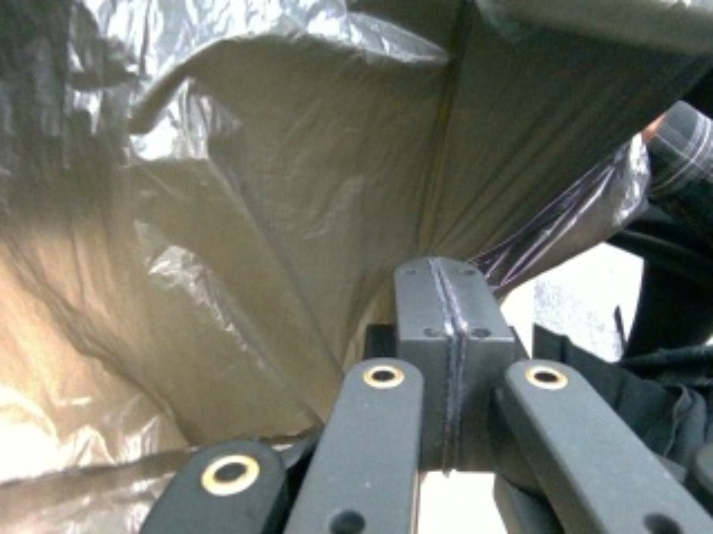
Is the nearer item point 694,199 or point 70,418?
point 70,418

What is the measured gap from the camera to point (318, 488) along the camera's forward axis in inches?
2.02

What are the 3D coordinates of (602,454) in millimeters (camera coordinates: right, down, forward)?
(28, 22, 53)

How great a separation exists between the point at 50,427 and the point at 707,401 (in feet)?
1.49

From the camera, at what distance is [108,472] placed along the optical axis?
0.19 meters

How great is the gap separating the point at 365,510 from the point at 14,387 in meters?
0.20

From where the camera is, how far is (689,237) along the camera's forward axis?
443 millimetres

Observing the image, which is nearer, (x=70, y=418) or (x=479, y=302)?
(x=479, y=302)

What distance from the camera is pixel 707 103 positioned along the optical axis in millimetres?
1138

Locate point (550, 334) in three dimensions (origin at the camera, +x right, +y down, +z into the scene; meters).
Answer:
(0.183, 0.063, 0.443)

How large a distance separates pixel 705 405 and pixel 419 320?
0.40 meters

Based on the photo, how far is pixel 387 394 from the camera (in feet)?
0.21

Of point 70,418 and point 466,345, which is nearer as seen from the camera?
point 466,345

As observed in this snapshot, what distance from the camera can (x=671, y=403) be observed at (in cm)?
37.8

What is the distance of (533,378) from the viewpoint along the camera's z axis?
69 millimetres

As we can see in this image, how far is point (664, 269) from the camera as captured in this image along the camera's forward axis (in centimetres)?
46.3

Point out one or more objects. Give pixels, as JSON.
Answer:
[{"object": "film", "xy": [287, 233]}]

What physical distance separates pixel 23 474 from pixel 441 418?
0.18 meters
